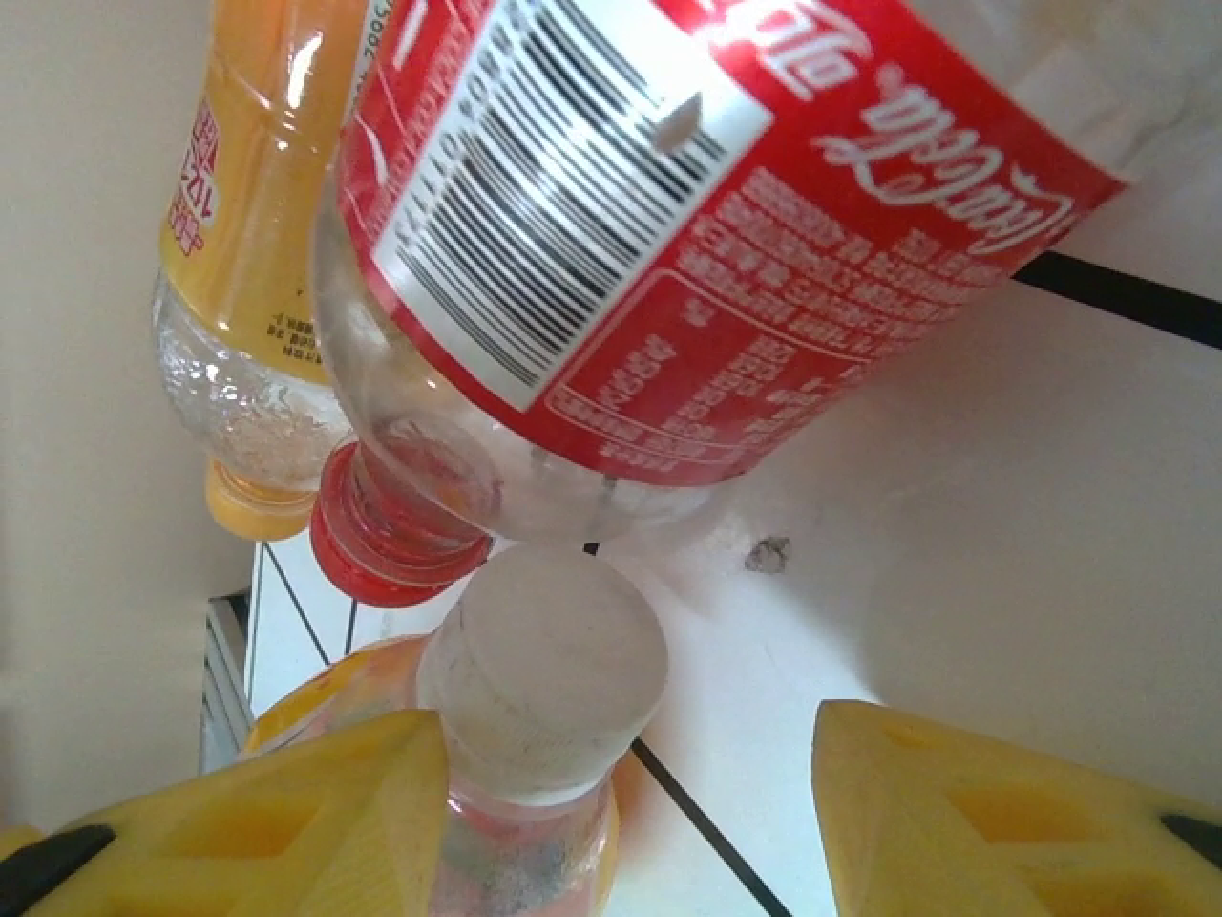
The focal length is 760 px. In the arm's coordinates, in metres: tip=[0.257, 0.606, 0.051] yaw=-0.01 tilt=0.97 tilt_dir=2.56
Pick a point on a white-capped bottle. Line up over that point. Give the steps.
White-capped bottle: at (545, 669)
Where the gripper would land: (627, 745)
Gap right in the image ≈ -0.006 m
Gap up in the image ≈ 0.009 m
Image right, in the arm's axes = (cos(yaw), sin(yaw)) = (cos(-0.01), sin(-0.01)) = (1.000, -0.010)
Image up, in the arm's axes = (-sin(yaw), cos(yaw)) = (0.010, 1.000)
Move = gap right × image right + gap up × image up = -0.006 × (1.000, -0.010) + 0.009 × (0.010, 1.000) = (-0.006, 0.009) m
Target = tip + move = (0.257, 0.606) + (-0.006, 0.009) = (0.251, 0.615) m
Distance to move = √((-0.006)² + 0.009²) = 0.011 m
Already lined up (within 0.02 m)? 0.011 < 0.02, so yes
